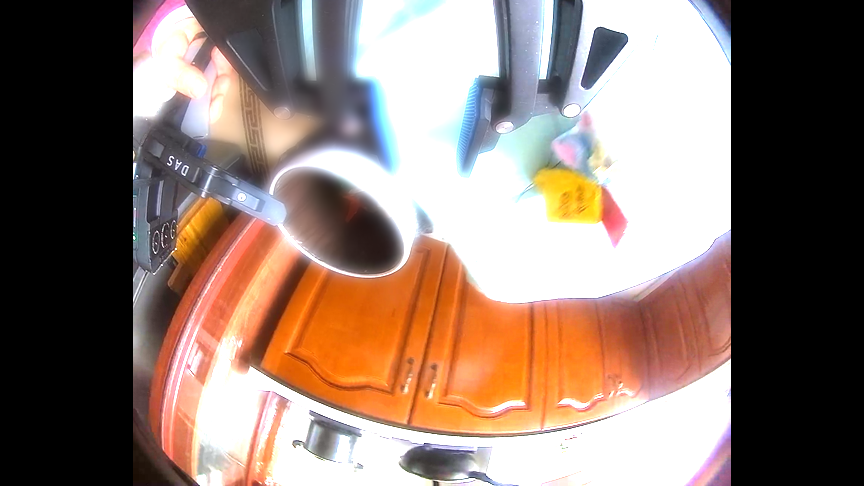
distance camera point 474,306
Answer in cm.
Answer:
about 75.3 cm
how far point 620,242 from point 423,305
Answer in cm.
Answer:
about 65.2 cm
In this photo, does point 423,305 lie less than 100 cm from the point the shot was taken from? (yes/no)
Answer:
yes
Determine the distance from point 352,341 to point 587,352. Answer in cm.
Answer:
about 91.1 cm
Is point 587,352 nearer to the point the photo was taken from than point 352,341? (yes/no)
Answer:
no
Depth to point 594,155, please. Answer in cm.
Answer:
about 12.3 cm
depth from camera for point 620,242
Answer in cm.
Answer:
about 12.5 cm
